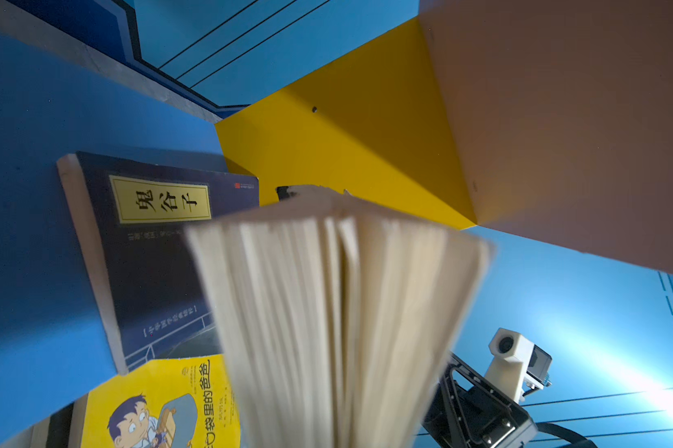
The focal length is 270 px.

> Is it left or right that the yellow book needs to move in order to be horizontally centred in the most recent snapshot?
right
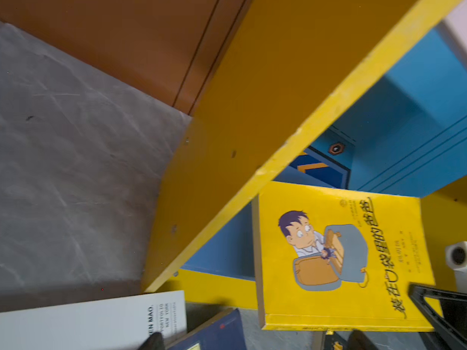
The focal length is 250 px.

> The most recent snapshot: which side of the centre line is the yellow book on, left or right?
right
